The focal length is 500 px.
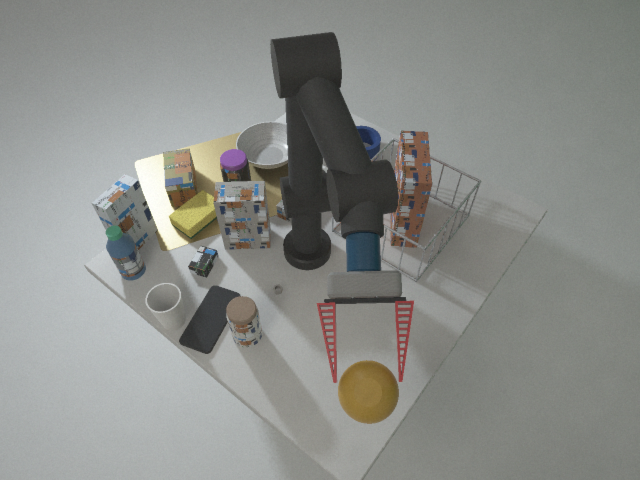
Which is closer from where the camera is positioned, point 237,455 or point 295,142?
point 295,142

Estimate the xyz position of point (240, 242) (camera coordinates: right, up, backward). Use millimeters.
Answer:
(-181, -6, -1147)

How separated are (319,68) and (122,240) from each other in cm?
57.5

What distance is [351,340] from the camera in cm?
102.6

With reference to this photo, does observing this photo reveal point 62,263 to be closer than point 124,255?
No

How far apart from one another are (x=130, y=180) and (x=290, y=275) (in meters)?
0.40

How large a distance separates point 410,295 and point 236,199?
42.4 cm

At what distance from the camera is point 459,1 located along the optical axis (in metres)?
3.27

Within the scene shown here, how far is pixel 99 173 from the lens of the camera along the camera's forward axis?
7.539ft

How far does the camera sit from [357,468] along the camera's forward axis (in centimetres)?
87.6

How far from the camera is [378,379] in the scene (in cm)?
68.5

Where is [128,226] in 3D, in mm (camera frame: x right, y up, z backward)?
(-419, 30, -1102)

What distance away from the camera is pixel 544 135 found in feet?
8.05

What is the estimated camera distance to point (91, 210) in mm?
2160

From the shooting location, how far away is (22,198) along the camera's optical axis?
7.229 ft

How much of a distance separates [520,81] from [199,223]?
7.291 ft

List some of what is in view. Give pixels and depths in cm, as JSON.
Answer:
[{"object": "cup", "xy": [165, 301], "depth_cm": 103.7}, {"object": "jar", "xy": [234, 166], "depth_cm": 119.1}]

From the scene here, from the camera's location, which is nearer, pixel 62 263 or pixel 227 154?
pixel 227 154
